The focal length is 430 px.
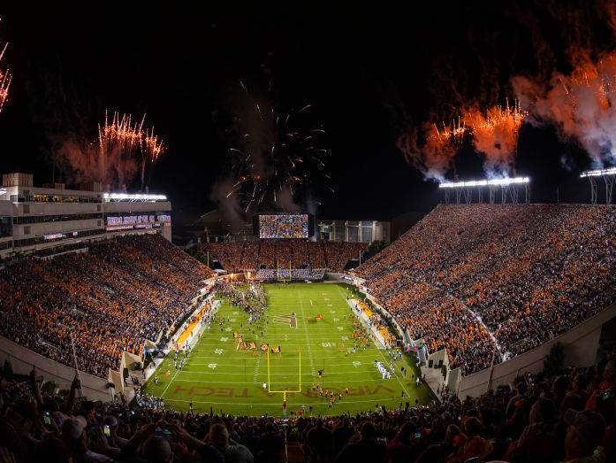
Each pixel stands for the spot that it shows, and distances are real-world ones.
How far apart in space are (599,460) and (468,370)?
22.8 meters

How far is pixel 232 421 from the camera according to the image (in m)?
14.4

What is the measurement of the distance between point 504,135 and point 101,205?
53.6m

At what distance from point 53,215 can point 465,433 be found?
1732 inches

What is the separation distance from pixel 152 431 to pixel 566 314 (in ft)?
87.5

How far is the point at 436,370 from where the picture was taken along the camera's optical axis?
1110 inches

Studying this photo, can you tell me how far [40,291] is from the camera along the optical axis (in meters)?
30.2

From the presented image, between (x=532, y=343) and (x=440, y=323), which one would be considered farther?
(x=440, y=323)

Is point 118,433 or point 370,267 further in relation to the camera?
point 370,267

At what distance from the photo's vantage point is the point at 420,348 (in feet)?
102

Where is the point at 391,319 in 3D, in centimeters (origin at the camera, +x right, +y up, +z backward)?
(757, -795, -3950)

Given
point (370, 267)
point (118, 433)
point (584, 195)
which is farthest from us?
point (370, 267)

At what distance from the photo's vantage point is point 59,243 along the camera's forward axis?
137 feet

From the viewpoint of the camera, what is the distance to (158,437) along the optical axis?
130 inches

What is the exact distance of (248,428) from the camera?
13094 mm

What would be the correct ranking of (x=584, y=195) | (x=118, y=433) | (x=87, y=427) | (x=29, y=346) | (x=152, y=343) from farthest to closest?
(x=584, y=195) → (x=152, y=343) → (x=29, y=346) → (x=118, y=433) → (x=87, y=427)

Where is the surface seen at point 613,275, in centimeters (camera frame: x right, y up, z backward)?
(1903, -277, -2779)

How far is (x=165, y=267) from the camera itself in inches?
2054

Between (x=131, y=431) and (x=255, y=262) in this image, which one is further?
(x=255, y=262)

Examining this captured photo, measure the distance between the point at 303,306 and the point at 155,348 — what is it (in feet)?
65.5

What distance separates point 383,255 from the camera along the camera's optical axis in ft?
207

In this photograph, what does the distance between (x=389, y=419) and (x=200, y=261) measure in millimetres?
54593

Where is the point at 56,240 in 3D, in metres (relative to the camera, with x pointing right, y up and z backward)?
(-24.79, -0.88, -41.37)
